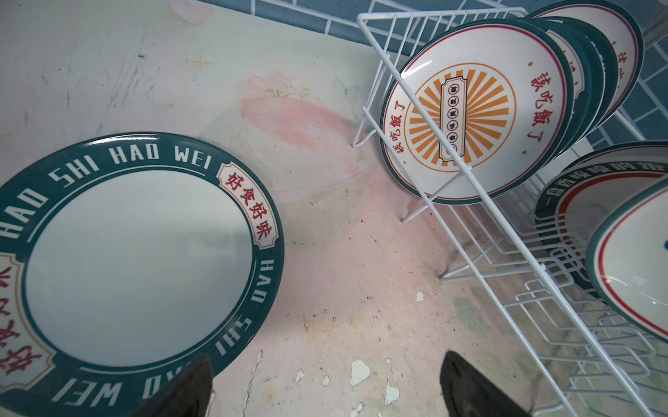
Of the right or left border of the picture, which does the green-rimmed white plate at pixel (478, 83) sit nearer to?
right
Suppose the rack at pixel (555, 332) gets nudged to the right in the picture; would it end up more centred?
no
